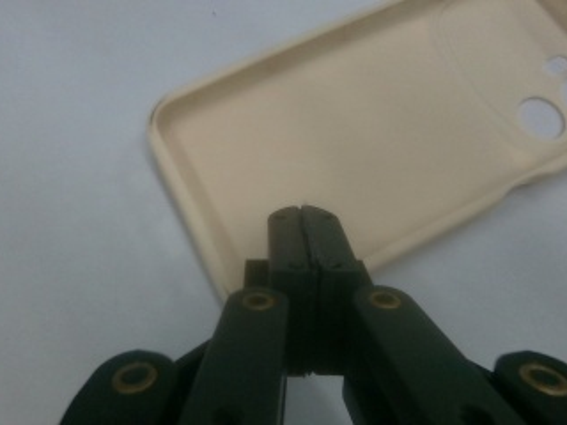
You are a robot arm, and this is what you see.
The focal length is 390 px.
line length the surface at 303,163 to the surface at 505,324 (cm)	8
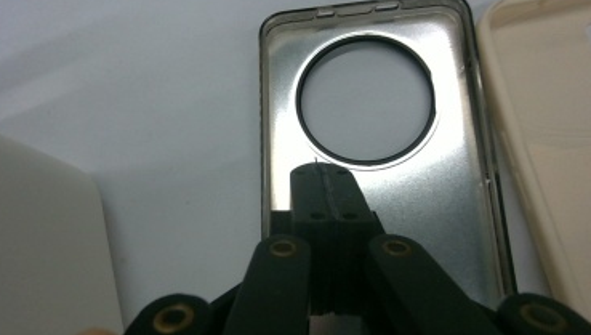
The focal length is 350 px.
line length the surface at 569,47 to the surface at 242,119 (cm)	13
